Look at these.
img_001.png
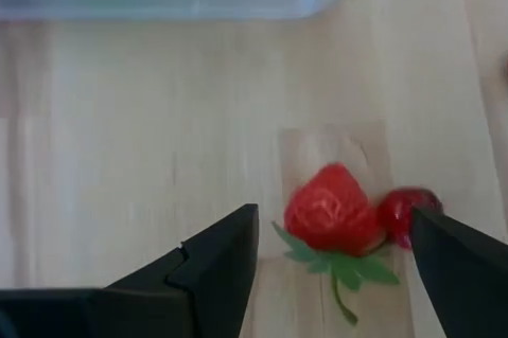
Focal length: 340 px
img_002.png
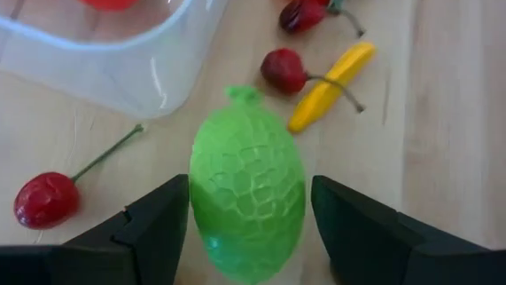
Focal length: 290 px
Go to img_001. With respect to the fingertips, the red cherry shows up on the right side of the frame.
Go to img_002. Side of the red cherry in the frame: left.
